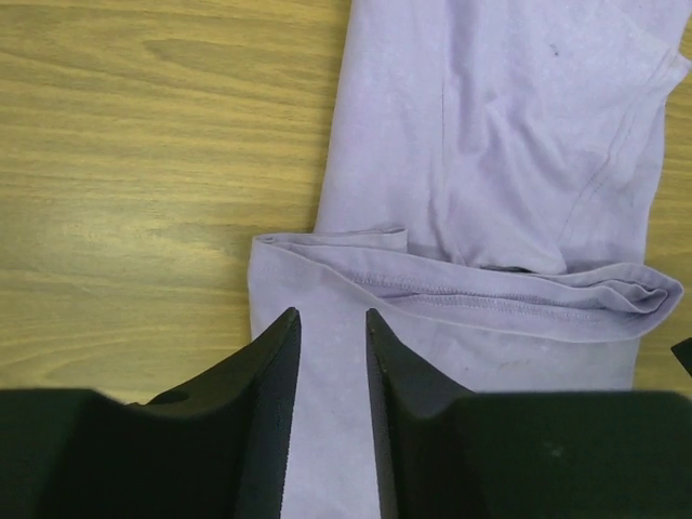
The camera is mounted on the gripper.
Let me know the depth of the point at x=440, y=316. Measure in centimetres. 23
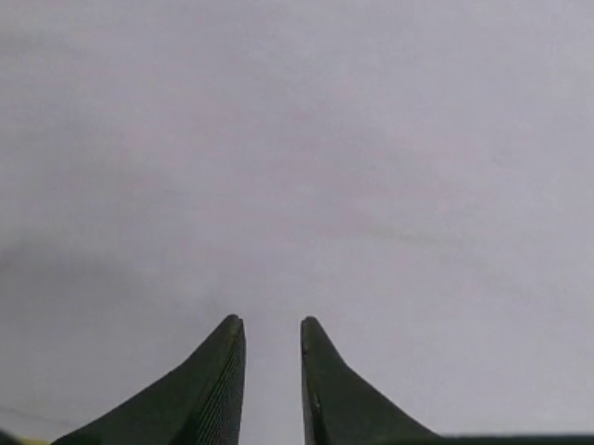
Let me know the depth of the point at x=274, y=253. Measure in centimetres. 22
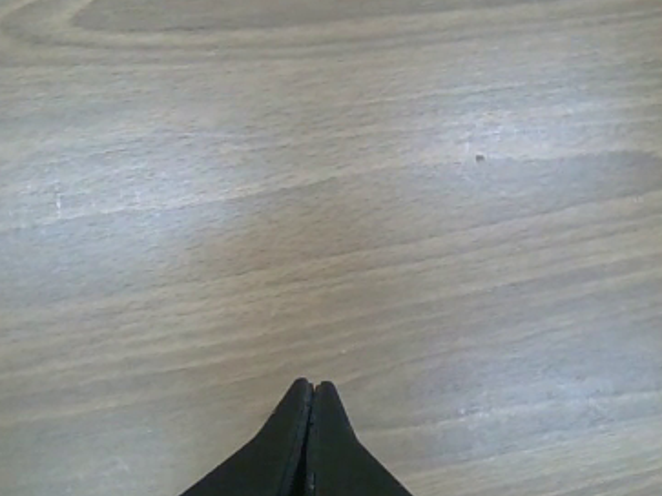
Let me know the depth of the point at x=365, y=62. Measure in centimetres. 25
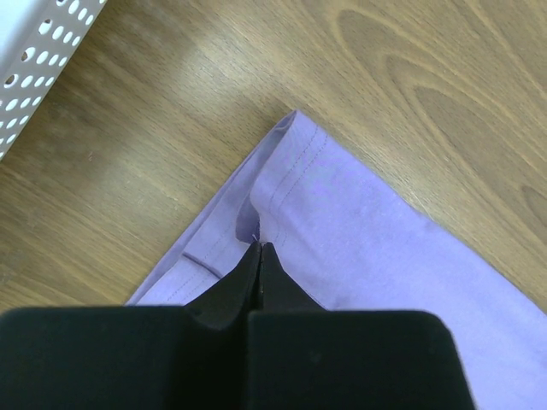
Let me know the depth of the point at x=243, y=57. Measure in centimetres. 17
